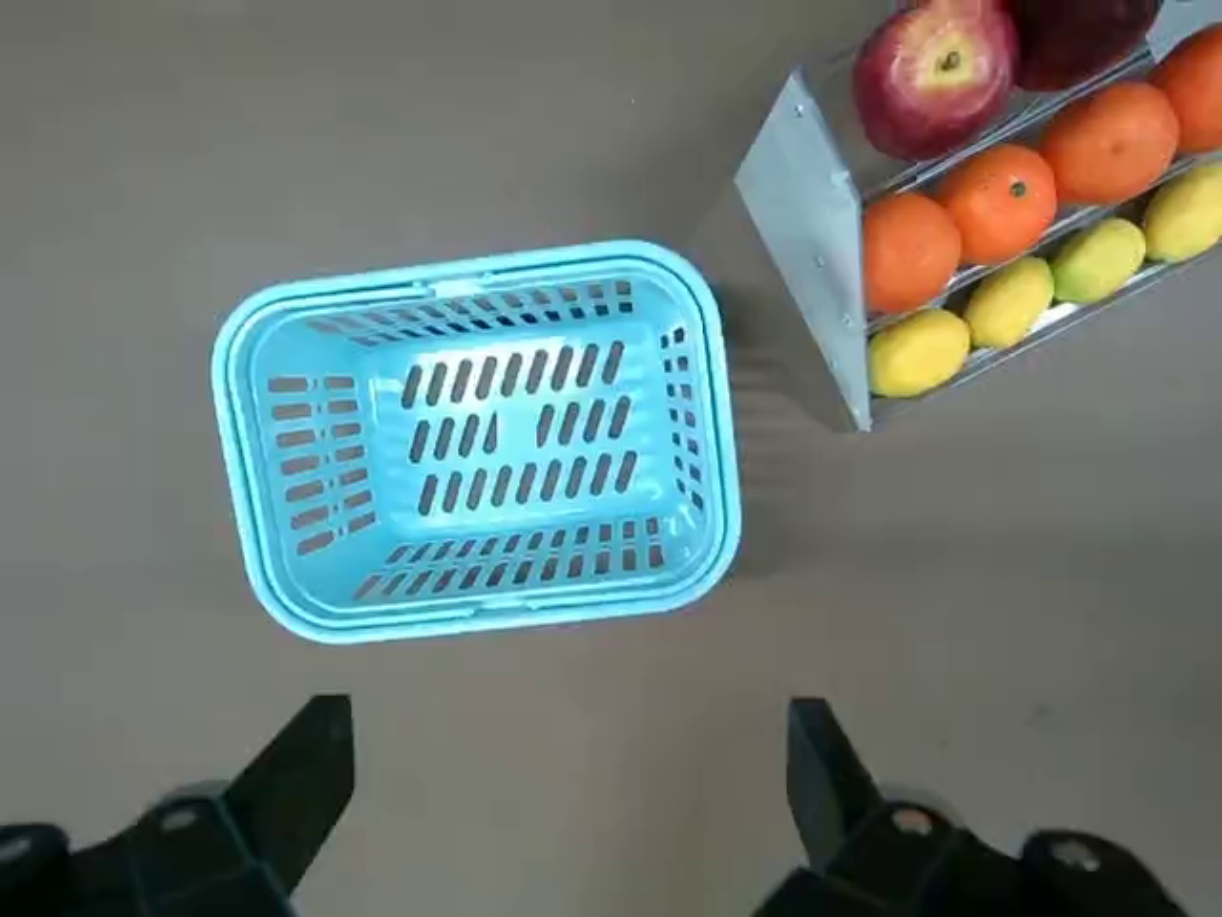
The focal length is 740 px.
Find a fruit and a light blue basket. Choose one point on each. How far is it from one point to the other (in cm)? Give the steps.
Fruit: pixel (936, 67), depth ≈ 36.0 cm
Light blue basket: pixel (482, 444), depth ≈ 64.4 cm
Gap across the image ≈ 32.4 cm
Depth gap = 64.4 - 36.0 = 28.4 cm
Straight-line distance = sqrt(gap across the image^2 + depth gap^2) = sqrt(32.4^2 + 28.4^2) = 43.1 cm
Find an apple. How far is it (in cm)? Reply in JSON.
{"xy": [1072, 39], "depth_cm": 36.7}
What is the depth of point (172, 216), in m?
0.628
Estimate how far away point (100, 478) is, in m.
0.656
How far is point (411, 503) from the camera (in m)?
0.652
